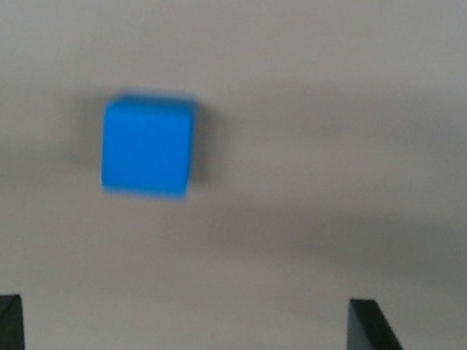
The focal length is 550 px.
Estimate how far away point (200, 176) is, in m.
0.38
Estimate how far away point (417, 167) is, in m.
0.38
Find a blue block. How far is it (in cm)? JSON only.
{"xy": [149, 129], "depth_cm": 31.9}
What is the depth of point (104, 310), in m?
0.40
